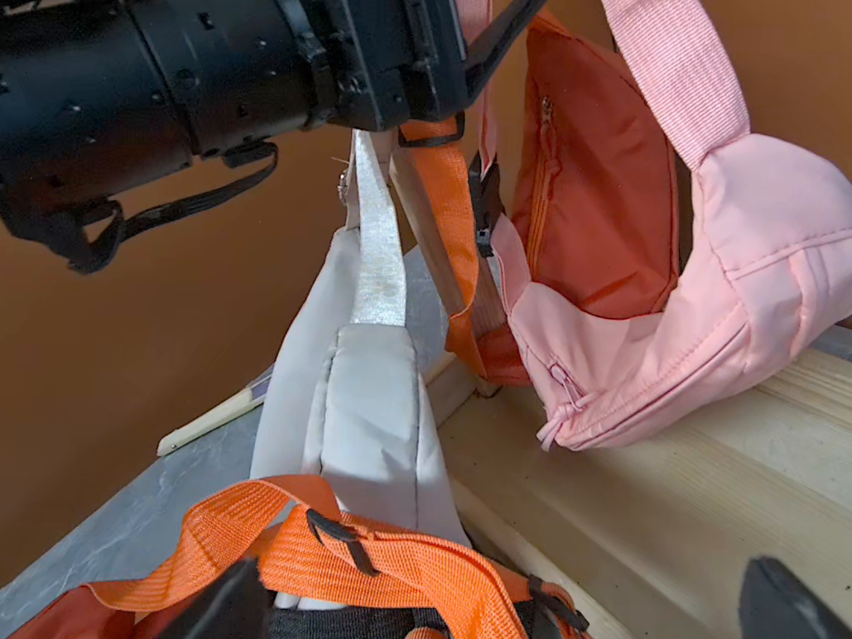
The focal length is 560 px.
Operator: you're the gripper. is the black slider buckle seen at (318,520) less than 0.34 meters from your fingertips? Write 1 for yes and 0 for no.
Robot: 1
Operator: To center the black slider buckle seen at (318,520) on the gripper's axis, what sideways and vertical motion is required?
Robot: left 0.085 meters, down 0.117 meters
